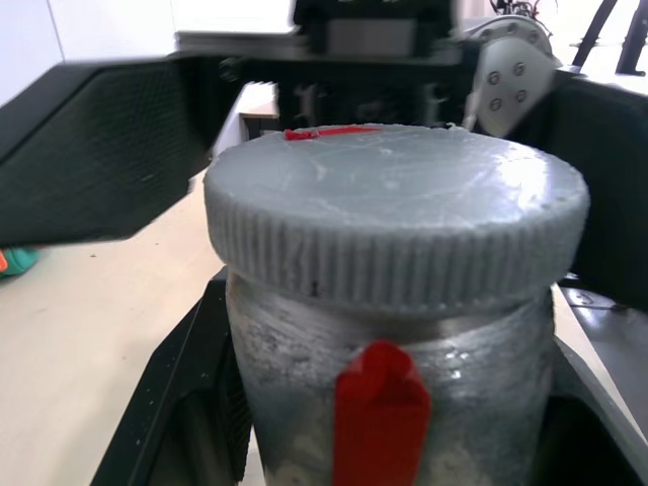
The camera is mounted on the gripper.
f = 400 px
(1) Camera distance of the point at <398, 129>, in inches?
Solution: 2.9 inches.
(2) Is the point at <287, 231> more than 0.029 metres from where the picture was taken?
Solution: Yes.
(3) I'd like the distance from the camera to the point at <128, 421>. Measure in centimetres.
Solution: 5.6 centimetres.
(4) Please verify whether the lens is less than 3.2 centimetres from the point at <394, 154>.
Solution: No.
